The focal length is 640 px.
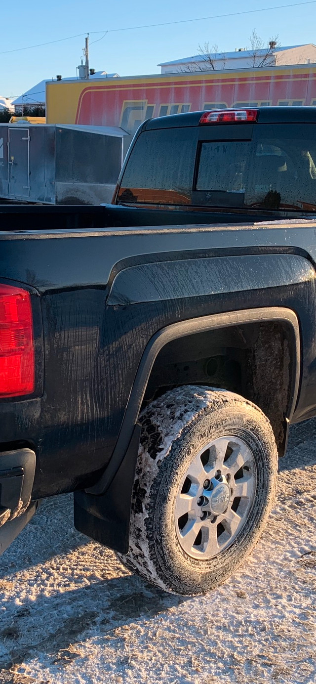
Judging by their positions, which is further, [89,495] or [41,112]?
[41,112]

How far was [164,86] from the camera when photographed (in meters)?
20.7

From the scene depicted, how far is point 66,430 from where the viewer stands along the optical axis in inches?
80.8

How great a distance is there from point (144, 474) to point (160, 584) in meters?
0.46

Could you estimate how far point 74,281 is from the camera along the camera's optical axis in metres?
2.01

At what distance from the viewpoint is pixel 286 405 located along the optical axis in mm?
2906

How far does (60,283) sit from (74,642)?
4.29 feet

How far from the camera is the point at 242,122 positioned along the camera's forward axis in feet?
12.0

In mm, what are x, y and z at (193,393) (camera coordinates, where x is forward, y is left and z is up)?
(2494, -137, -199)

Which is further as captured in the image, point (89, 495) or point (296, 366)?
point (296, 366)

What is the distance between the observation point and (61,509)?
131 inches

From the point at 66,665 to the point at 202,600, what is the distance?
0.64m

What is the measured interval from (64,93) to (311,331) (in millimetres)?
23278

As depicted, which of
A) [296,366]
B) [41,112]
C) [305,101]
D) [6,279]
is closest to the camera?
[6,279]

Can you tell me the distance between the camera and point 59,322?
1978 mm

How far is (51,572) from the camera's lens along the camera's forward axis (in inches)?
109

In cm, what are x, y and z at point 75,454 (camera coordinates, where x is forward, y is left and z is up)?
(211, 27, -37)

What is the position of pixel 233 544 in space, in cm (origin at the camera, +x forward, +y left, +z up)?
(264, -31, -83)

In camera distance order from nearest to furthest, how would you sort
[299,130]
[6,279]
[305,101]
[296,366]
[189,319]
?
[6,279], [189,319], [296,366], [299,130], [305,101]

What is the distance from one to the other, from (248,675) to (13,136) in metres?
19.3

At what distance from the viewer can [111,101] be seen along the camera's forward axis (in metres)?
22.0

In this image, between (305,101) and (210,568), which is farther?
(305,101)

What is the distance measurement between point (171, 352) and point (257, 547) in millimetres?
1077
